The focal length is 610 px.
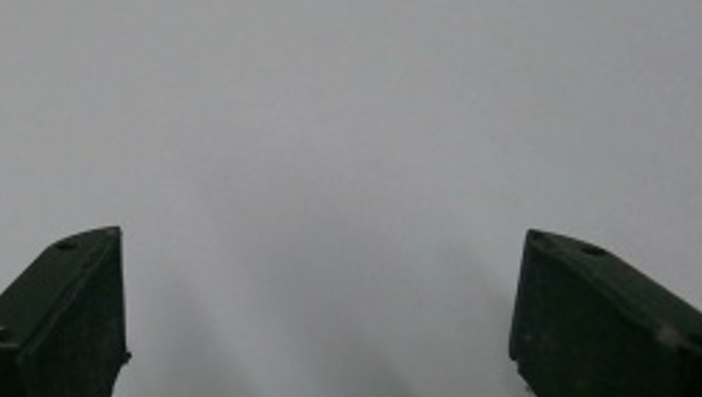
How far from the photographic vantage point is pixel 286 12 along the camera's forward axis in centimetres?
20.1

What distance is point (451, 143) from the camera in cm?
16.9

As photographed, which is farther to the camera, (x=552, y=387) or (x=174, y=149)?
(x=174, y=149)

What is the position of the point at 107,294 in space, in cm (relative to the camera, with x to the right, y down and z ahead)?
(-3.5, 1.4, 8.3)

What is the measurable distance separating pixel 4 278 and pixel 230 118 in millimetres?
74

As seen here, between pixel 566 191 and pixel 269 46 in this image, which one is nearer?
pixel 566 191

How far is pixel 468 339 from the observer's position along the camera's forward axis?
0.441 ft

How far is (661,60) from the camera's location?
0.19 m

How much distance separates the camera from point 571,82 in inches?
7.31

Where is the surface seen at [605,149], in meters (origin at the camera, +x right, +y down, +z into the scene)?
(0.065, -0.013, 0.170)

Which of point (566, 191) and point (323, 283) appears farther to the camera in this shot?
point (566, 191)

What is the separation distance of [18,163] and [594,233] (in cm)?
15.0

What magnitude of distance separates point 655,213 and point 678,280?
1.9cm

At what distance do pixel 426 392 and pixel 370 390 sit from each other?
0.037 feet

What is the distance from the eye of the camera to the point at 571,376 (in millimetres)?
89

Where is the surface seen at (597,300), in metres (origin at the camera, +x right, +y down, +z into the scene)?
(0.032, 0.013, 0.084)

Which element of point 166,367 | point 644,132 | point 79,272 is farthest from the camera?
point 644,132

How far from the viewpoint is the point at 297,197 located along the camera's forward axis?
0.15 metres

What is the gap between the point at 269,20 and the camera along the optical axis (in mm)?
198

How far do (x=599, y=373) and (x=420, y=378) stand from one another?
0.05 metres

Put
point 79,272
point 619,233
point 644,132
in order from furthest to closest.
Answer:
1. point 644,132
2. point 619,233
3. point 79,272

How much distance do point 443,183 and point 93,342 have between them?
0.10 m

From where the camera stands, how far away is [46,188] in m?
0.15
